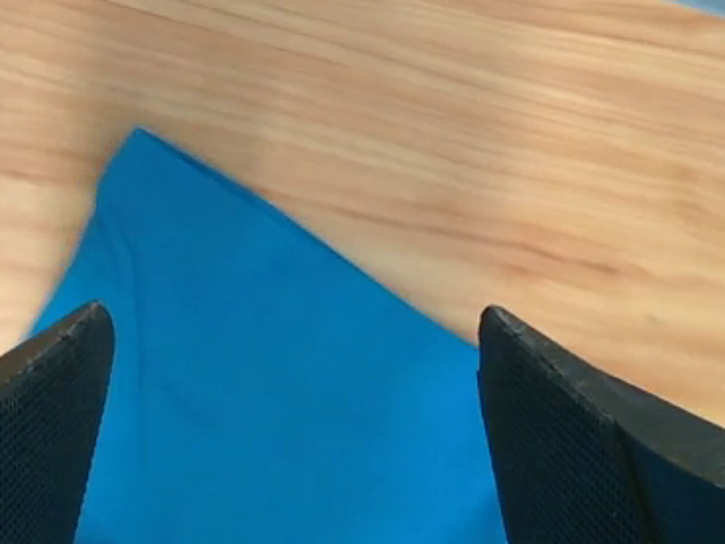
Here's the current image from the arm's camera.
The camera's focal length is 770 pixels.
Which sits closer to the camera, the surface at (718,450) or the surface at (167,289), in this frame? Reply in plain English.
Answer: Looking at the surface at (718,450) and the surface at (167,289), the camera sits closer to the surface at (718,450).
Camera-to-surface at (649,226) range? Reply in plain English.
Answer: From the lens, the surface at (649,226) is about 10.9 inches away.
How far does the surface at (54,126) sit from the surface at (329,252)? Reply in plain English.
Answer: A straight line from the surface at (329,252) to the surface at (54,126) would be 3.6 inches long.
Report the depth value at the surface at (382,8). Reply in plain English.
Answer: The picture puts the surface at (382,8) at a depth of 9.3 inches.
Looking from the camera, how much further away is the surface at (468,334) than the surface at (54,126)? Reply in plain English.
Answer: Subtracting the depth of the surface at (54,126) from that of the surface at (468,334) gives 1.9 inches.
